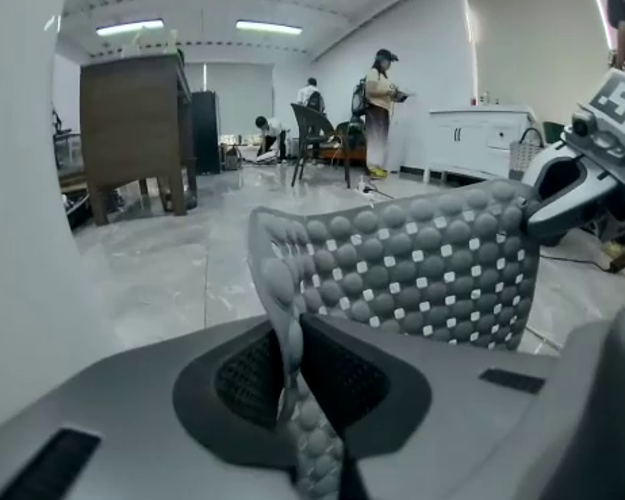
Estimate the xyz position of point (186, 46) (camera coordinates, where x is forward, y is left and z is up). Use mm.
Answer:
(2646, 2742, 4403)

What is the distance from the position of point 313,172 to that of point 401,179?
1.048 metres

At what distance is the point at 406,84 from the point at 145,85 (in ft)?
10.771

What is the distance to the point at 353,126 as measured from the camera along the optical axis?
2.422 meters

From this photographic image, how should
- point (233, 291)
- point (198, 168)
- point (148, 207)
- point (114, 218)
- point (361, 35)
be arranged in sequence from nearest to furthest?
point (233, 291) → point (114, 218) → point (148, 207) → point (198, 168) → point (361, 35)

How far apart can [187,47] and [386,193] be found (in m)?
5.294

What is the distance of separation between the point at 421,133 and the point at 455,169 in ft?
3.579

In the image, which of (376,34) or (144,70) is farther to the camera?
(376,34)

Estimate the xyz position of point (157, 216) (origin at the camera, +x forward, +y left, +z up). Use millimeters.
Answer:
(818, 740, 138)

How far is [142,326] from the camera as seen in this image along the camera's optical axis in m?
0.301

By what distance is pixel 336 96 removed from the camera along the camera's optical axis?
12.068 ft

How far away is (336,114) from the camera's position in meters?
3.850

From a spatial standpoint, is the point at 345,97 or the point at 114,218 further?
the point at 345,97

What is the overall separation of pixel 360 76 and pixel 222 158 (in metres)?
2.967

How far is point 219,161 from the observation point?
228.1 cm

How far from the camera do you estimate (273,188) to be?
1.446 m

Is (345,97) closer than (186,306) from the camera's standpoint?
No

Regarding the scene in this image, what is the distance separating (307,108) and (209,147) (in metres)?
1.571

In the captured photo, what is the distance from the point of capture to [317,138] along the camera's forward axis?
54.16 inches

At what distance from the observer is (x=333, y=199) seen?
116.6 centimetres

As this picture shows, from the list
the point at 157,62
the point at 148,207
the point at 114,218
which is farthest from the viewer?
the point at 148,207

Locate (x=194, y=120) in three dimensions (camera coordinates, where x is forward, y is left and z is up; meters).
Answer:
(1.900, 1.410, 1.516)

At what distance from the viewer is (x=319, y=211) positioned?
0.948 meters
